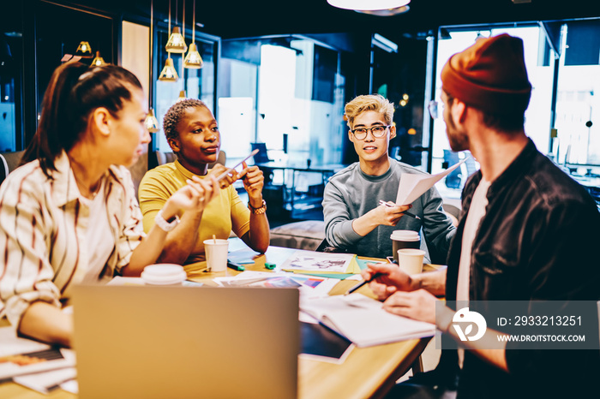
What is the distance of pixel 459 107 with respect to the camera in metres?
1.31

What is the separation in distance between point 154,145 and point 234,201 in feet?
15.1

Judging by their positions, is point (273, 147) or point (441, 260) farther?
point (273, 147)

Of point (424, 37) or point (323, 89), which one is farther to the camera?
point (323, 89)

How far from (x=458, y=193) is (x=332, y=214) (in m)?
6.39

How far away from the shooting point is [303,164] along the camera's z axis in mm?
9281

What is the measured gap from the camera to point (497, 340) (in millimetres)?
1157

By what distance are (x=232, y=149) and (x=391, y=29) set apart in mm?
3867

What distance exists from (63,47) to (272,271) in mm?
4879

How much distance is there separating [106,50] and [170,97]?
3.85ft

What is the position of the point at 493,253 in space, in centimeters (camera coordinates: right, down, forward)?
(49, 14, 121)

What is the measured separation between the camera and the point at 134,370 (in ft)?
2.67

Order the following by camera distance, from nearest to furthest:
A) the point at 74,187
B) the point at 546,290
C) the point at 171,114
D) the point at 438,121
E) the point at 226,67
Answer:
the point at 546,290 < the point at 74,187 < the point at 171,114 < the point at 438,121 < the point at 226,67

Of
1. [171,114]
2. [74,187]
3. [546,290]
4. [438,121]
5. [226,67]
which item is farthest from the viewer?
[226,67]

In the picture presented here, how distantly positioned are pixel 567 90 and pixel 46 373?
704 cm

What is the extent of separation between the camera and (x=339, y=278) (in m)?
1.72

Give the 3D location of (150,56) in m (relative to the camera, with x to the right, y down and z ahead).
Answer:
(-2.03, -1.94, 6.46)

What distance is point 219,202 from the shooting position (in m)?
2.28

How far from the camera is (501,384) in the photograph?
115 centimetres

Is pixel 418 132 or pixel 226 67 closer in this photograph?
pixel 418 132

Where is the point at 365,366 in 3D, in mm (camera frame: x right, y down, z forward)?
(143, 365, 1040)

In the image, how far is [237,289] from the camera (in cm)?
78

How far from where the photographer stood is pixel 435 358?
9.39ft
